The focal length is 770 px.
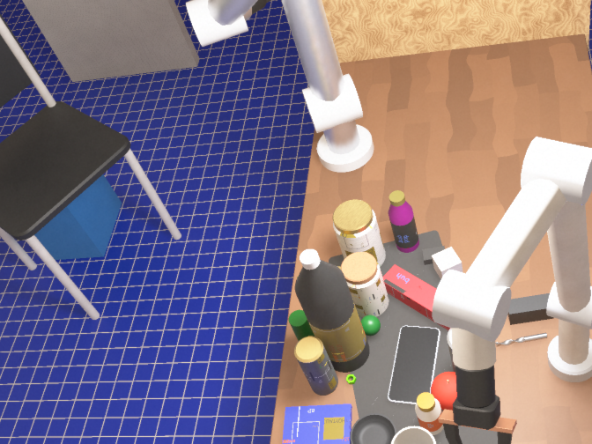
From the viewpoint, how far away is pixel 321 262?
1269 millimetres

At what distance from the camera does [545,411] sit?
1.306 m

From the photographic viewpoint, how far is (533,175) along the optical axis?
2.840ft

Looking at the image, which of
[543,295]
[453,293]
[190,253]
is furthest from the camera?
[190,253]

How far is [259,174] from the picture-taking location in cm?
276.8

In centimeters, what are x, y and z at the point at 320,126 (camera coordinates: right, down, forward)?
(5.3, -20.8, 168.0)

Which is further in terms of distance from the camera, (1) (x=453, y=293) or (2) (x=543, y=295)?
(2) (x=543, y=295)

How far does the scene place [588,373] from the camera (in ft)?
4.279

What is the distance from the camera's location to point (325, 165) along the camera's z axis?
1.792 m

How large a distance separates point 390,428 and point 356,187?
0.594 meters

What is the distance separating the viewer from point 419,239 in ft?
5.265

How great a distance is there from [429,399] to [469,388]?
0.404 meters

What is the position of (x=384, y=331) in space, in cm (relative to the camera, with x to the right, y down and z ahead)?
(17.1, 21.2, 148.6)

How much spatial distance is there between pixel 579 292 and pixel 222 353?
1.395m

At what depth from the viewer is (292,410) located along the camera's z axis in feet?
4.654

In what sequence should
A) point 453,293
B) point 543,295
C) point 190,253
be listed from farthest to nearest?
point 190,253
point 543,295
point 453,293

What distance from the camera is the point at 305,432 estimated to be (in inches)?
54.51

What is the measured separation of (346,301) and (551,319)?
40.4 cm

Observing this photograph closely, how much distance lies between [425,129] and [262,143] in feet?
3.772

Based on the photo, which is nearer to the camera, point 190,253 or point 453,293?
point 453,293

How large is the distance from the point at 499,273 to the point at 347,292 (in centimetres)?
47.9

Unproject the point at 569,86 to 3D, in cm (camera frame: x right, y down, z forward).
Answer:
(63.8, -31.5, 177.5)
